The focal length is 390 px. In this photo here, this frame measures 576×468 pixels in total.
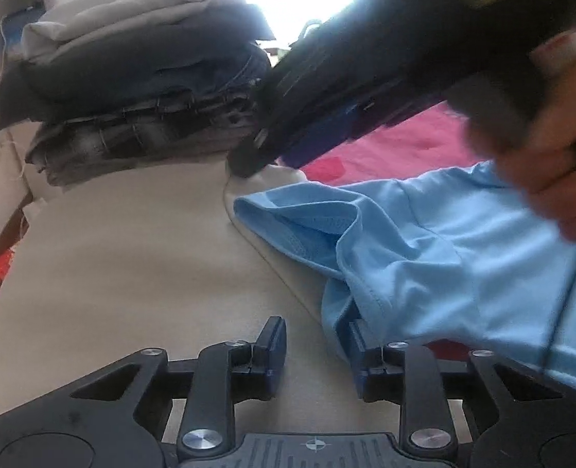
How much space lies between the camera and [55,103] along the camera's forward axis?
0.897 feet

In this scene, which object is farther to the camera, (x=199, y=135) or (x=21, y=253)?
(x=199, y=135)

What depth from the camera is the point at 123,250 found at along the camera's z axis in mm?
209

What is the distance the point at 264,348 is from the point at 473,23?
11.5cm

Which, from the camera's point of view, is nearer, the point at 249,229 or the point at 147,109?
the point at 249,229

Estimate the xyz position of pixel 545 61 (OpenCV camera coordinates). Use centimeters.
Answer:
(8.4, -5.9, 9.8)

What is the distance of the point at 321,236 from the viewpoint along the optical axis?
8.21 inches

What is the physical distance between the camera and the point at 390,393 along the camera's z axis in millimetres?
94

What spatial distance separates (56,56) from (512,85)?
12.68 inches

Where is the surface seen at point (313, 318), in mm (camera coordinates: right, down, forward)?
(12, 40, 179)

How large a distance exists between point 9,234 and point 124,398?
4.621ft

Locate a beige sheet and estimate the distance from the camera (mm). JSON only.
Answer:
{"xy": [120, 269], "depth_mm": 198}

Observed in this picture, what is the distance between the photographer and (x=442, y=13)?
0.10 m

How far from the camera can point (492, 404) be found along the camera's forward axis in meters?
0.07

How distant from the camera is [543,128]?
0.11 metres

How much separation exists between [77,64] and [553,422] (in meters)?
0.35

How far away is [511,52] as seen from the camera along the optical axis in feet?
0.33

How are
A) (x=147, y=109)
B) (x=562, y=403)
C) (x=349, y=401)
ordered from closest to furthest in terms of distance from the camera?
(x=562, y=403)
(x=349, y=401)
(x=147, y=109)
